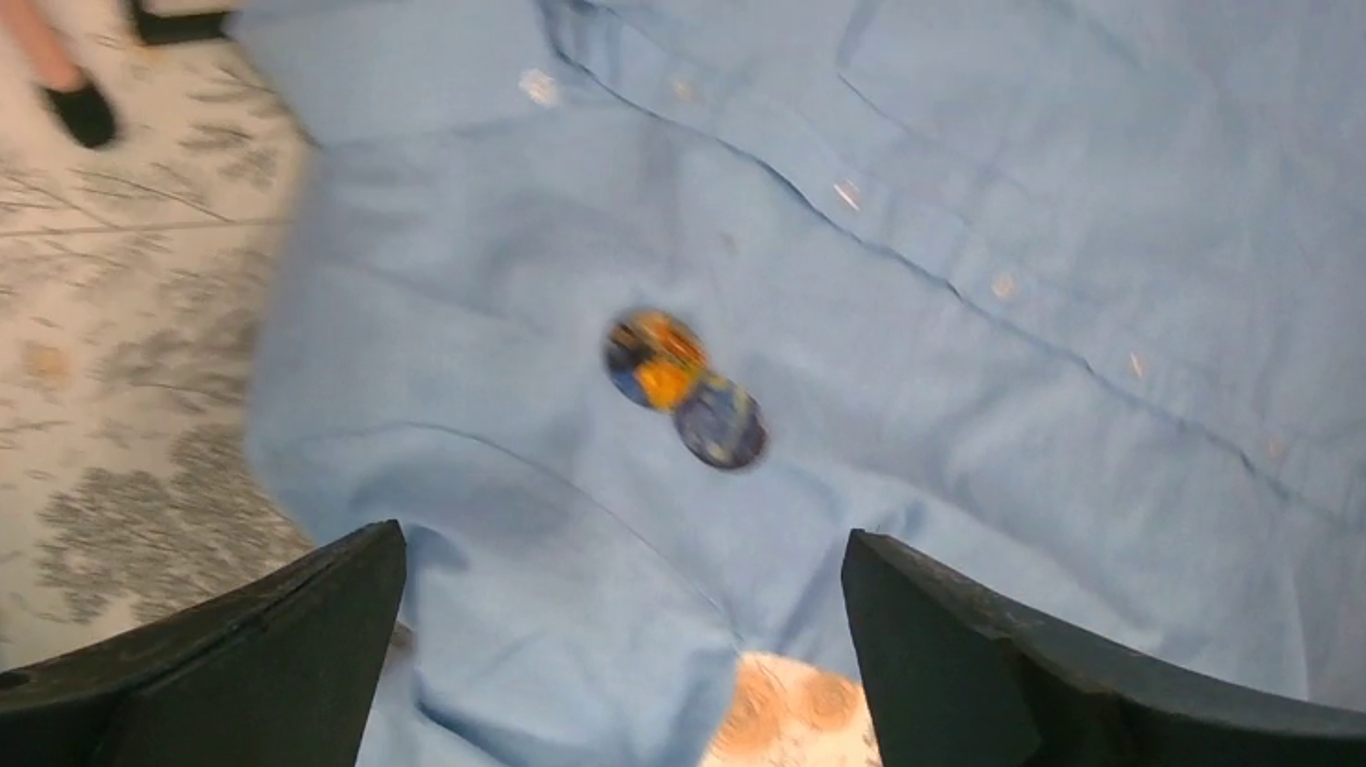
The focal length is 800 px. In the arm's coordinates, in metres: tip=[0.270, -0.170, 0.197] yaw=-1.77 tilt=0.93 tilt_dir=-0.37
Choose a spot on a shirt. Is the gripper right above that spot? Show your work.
Shirt: pixel (1012, 226)
Where the gripper would land: (531, 516)
Error right in the image: about 0.227 m
Error up in the image: about 0.136 m
Image right, in the arm's axes = (cos(yaw), sin(yaw)) = (cos(-1.77), sin(-1.77)) = (-0.198, -0.980)
Image up, in the arm's axes = (-sin(yaw), cos(yaw)) = (0.980, -0.198)
Move = error right * image right + error up * image up = 0.227 * (-0.198, -0.980) + 0.136 * (0.980, -0.198) = (0.088, -0.249) m
New position = tip + move = (0.270, -0.170) + (0.088, -0.249) = (0.358, -0.419) m
Length of the move = sqrt(0.088^2 + (-0.249)^2) = 0.264 m
Lined up (within 0.02 m)? 0.264 >= 0.02, so no
